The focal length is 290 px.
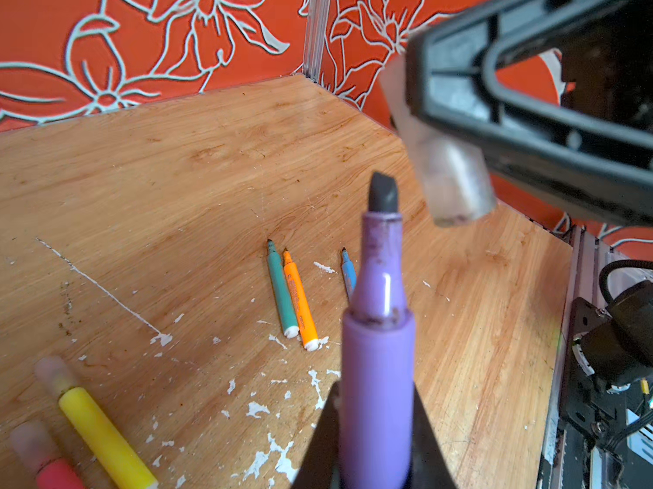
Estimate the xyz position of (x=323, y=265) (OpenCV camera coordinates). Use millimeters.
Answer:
(0, 24, 380)

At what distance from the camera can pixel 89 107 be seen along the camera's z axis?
0.509 meters

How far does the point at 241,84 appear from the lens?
67.2 centimetres

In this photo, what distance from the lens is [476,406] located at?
29.7cm

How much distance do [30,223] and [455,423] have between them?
480 millimetres

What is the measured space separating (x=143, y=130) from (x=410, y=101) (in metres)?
0.537

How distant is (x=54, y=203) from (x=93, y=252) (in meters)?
0.086

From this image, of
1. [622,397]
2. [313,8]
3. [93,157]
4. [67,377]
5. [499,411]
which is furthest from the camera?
[313,8]

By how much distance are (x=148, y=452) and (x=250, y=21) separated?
2.207ft

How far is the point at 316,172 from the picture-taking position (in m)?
0.498

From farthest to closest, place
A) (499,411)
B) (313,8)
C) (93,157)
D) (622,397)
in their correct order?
1. (313,8)
2. (93,157)
3. (622,397)
4. (499,411)

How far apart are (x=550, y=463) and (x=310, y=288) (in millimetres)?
298

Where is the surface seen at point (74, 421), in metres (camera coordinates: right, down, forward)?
(-0.179, 0.120, 0.249)

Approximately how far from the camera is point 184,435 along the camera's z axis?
0.847ft

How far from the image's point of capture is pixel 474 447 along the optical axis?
274mm

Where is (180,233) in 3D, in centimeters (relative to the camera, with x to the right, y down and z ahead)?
(-16.9, -1.4, 37.8)

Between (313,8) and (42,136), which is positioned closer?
(42,136)

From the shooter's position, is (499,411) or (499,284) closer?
(499,411)

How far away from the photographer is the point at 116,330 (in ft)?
0.987

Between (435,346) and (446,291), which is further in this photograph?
(446,291)

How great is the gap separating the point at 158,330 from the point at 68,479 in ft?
0.340

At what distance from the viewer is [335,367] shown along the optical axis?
0.305 meters

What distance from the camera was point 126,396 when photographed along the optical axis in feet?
0.889
